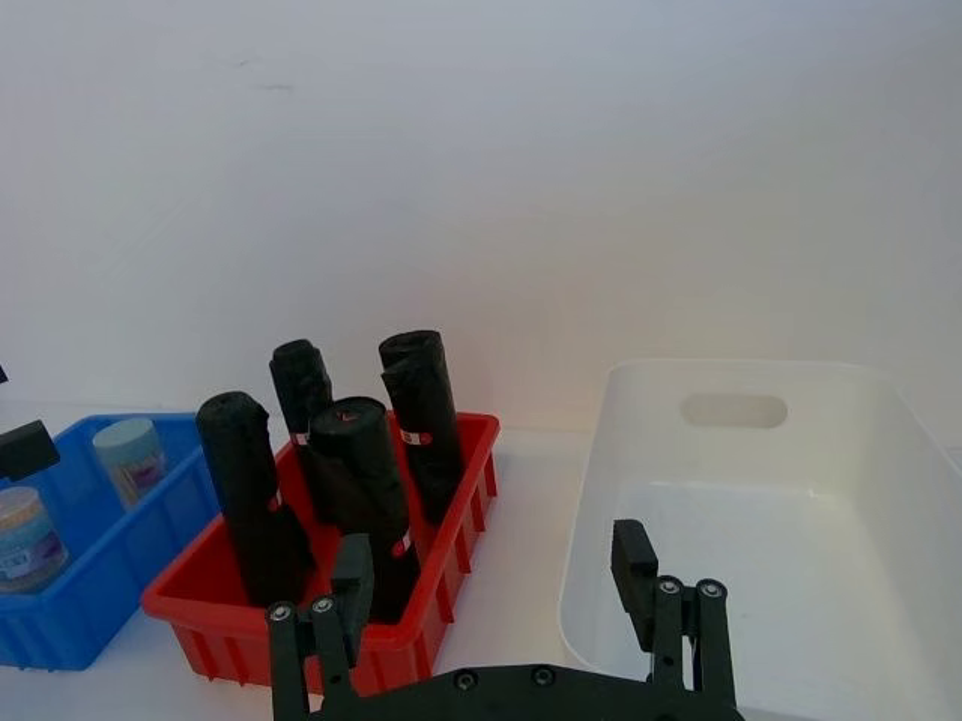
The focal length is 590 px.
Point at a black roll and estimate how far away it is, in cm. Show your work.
Location: (412, 356)
Edge pixels: (402, 431), (456, 421)
Span in pixels = √((456 - 402)² + (431 - 421)²) = 55 px
Actual span ≈ 4.3 cm
Distance = focal length · actual span / span in pixels = 590 · 4.3 / 55 = 46.1 cm
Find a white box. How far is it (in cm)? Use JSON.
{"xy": [789, 481], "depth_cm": 47.1}
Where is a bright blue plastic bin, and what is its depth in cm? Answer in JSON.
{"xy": [57, 627], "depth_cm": 37.5}
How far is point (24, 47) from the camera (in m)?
0.58
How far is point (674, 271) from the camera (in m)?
0.52
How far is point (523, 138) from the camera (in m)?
0.50
